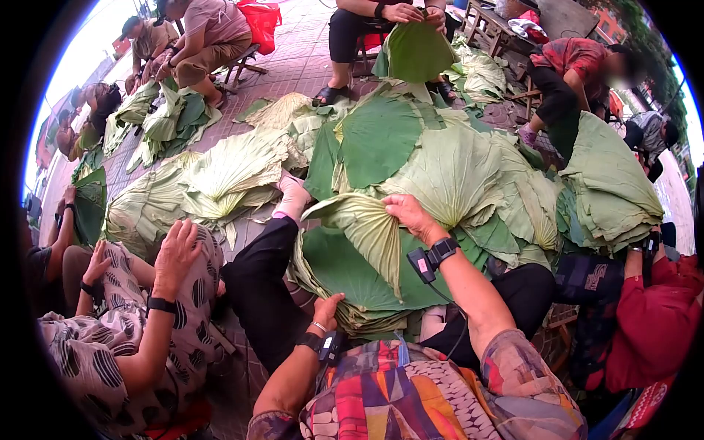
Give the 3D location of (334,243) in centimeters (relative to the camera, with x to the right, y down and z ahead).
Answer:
(-5.7, 7.7, 74.2)

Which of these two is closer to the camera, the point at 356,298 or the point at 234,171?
the point at 356,298

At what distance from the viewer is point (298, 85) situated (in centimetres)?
107.6

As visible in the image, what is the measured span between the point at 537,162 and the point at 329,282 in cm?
107.6

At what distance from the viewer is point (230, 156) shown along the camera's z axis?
2.751 feet

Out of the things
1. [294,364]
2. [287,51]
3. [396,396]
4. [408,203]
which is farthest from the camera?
[287,51]

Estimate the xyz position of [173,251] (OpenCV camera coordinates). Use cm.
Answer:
(-36.7, 6.4, 35.4)

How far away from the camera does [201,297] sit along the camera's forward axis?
42.5 centimetres

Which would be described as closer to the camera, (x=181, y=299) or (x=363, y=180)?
(x=181, y=299)

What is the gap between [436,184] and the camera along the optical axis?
69.3 cm

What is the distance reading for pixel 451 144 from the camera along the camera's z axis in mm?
683

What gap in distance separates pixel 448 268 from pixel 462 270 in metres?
0.03

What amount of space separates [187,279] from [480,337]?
57.2 cm

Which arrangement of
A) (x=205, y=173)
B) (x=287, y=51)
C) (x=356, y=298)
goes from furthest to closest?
(x=287, y=51), (x=205, y=173), (x=356, y=298)

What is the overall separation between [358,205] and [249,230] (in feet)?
1.60

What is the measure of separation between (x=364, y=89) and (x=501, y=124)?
754 mm

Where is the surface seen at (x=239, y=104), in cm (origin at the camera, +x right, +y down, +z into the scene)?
(-63.8, -63.4, 102.8)

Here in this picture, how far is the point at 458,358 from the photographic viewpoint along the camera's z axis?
393mm

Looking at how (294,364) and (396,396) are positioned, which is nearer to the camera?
(396,396)

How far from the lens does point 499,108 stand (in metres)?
0.99

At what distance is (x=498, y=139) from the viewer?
72.6cm

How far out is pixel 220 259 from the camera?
1.822 ft

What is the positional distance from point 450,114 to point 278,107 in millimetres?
805
